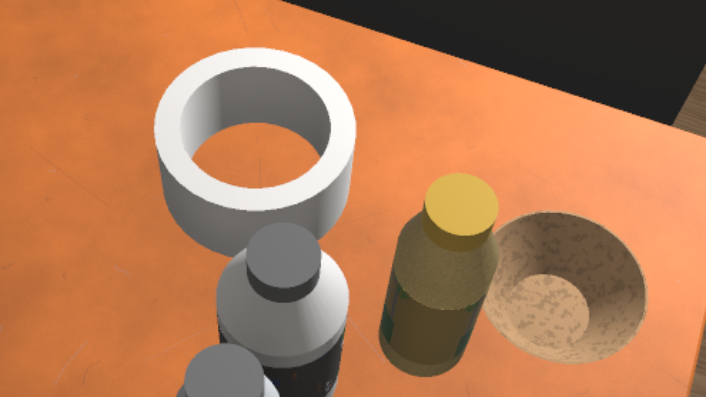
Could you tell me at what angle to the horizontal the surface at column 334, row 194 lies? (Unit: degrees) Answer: About 90 deg
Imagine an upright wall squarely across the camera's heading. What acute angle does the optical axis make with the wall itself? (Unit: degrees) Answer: About 33 deg
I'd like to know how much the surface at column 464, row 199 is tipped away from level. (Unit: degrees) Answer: About 0 deg
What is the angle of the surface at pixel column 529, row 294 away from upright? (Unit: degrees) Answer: About 90 deg
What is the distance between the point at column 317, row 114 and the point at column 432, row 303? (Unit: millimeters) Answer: About 151 mm
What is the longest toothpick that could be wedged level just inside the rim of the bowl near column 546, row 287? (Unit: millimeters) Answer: About 83 mm
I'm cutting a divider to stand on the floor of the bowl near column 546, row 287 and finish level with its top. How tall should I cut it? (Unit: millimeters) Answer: About 28 mm
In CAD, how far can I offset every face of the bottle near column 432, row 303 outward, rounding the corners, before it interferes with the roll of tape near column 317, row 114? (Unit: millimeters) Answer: About 54 mm
